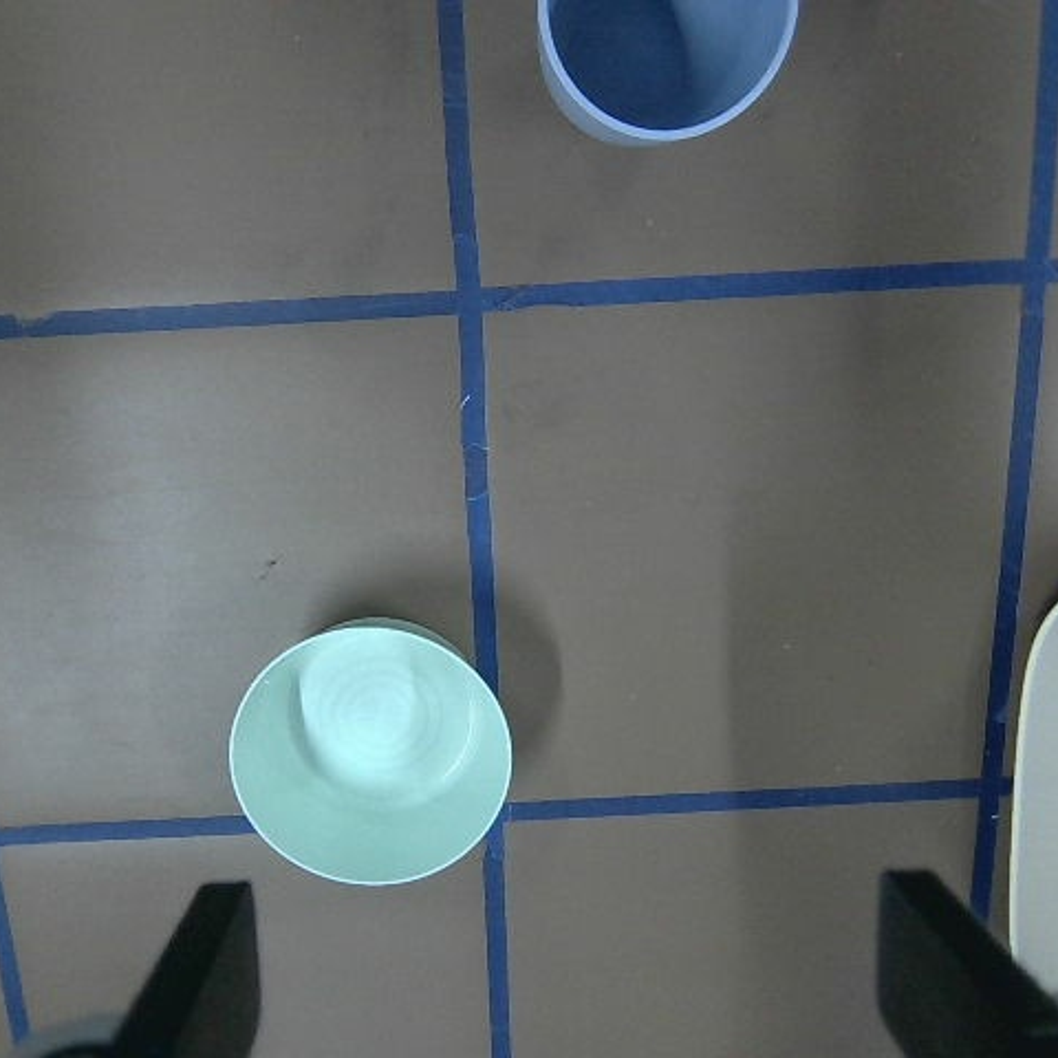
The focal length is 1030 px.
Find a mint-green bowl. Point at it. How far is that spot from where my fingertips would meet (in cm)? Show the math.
Where the fingertips would meet: pixel (560, 898), depth: about 16.0 cm
Mint-green bowl: pixel (371, 739), depth: about 47.5 cm
Forward = object depth - fingertip depth = 47.5 - 16.0 = 31.5 cm
Right of the fingertips: about -6.4 cm
Down from the fingertips: about 4.0 cm
Distance = sqrt(forward^2 + right^2 + down^2) = sqrt(31.5^2 + (-6.4)^2 + 4.0^2) = 32.4 cm
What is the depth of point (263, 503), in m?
0.45
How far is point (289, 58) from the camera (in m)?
0.40
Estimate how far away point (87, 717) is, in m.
0.47
